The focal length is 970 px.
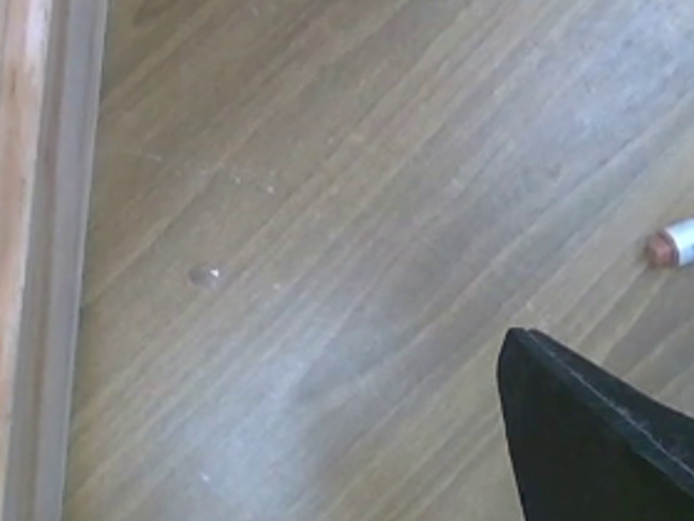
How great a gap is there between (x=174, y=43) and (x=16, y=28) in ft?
0.221

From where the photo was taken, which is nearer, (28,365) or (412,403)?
(28,365)

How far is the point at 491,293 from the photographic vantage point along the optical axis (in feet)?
1.120

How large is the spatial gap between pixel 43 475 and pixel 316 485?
0.094 m

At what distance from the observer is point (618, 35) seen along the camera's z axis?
1.148 ft

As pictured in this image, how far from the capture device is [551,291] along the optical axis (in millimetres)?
340

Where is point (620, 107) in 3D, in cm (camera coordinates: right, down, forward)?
(9.5, -5.4, 34.6)

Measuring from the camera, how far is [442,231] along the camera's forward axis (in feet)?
1.136

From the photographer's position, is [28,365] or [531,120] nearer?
[28,365]

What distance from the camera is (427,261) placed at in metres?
0.345

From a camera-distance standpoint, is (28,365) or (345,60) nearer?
(28,365)

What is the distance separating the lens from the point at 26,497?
31.4cm

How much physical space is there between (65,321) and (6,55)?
0.312ft

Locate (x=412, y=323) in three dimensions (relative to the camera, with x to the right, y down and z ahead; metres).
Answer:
(0.022, 0.022, 0.343)

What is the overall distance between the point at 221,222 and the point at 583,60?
14.2cm

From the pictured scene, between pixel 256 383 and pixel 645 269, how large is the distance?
0.457ft

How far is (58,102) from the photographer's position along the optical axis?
32.7cm

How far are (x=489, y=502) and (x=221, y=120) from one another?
0.166 m

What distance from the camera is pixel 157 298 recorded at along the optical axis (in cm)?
35.3

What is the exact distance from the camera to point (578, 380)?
0.397ft

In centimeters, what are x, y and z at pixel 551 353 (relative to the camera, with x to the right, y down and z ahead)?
(2.7, 1.2, 13.4)
